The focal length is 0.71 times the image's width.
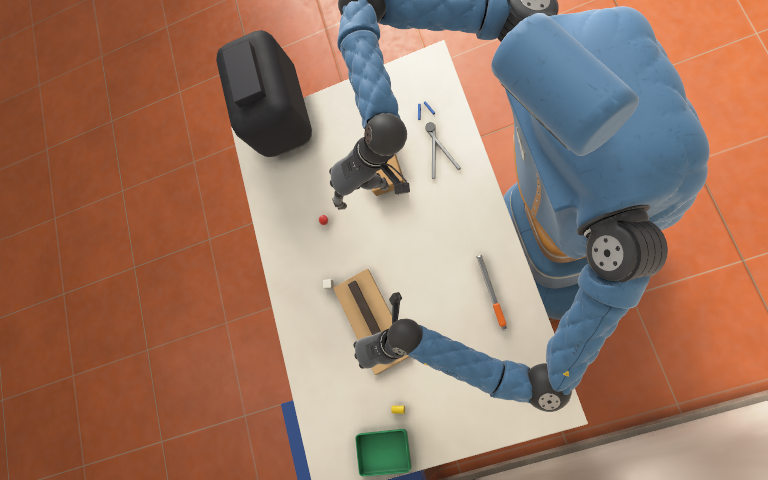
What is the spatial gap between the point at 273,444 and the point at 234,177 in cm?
119.2

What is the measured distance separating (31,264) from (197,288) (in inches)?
37.62

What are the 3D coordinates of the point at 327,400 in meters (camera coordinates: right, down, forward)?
(-0.149, 0.422, 1.455)

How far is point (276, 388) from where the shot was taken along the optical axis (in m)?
2.293

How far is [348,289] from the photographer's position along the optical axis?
149.4cm

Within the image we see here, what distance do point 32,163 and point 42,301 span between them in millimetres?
752

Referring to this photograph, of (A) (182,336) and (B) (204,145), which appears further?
(B) (204,145)

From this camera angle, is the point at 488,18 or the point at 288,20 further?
the point at 288,20

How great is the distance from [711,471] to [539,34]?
99.2 cm

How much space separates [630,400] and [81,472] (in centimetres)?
229.8

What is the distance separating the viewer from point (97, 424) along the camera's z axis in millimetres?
2463

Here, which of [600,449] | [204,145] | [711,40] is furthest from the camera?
[204,145]

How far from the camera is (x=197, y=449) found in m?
2.321

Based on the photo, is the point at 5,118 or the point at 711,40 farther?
the point at 5,118

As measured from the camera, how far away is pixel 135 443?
7.865ft

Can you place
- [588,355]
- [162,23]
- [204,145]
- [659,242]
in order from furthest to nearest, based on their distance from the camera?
[162,23]
[204,145]
[588,355]
[659,242]

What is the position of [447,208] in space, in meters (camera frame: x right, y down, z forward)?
(0.171, -0.085, 1.489)

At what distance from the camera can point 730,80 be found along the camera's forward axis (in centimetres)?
211.3

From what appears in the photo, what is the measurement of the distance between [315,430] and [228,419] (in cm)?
102.2

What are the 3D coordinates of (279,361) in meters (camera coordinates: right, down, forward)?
(-0.438, 0.509, 2.316)

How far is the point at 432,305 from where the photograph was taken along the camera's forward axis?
4.728 ft

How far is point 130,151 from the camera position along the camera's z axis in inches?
108.34

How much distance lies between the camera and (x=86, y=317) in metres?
2.602
